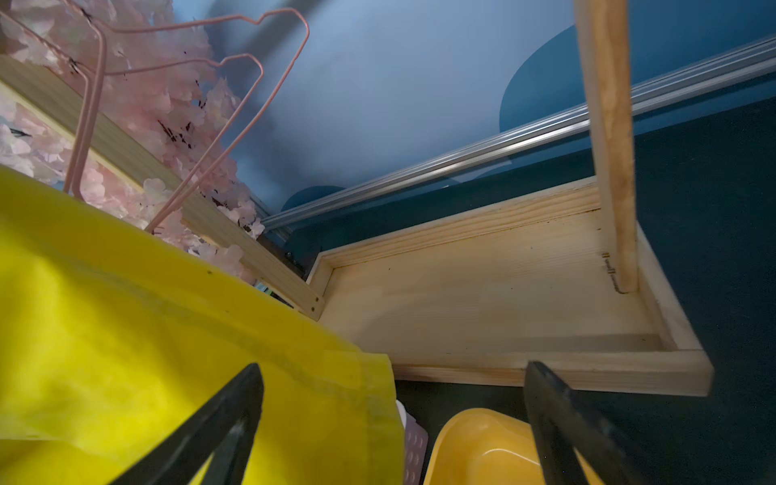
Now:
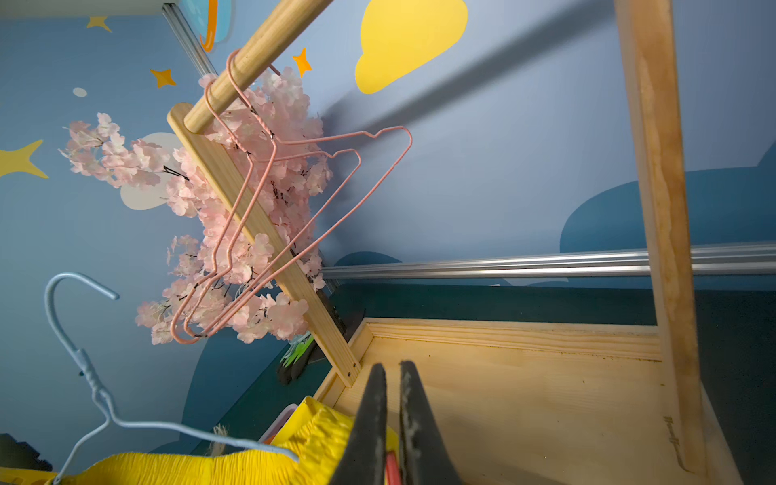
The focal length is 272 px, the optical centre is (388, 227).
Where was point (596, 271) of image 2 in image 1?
[535, 140]
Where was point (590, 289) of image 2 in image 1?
[532, 164]
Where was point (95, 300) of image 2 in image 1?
out of view
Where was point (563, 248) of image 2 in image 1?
[503, 127]
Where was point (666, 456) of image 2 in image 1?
[605, 287]
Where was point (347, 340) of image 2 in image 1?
[305, 278]
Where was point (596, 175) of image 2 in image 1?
[525, 28]
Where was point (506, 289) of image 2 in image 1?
[454, 188]
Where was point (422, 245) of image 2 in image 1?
[363, 163]
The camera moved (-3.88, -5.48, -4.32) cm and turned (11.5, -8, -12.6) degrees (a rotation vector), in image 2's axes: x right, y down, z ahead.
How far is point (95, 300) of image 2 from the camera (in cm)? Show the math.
In image 1: out of view, so can't triangulate
Depth by eye ≈ 60.9 cm
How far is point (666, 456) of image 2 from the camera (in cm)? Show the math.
In image 1: (605, 287)
Lens distortion: small, but non-square pixels can throw off triangulation
Depth by eye ≈ 30.5 cm
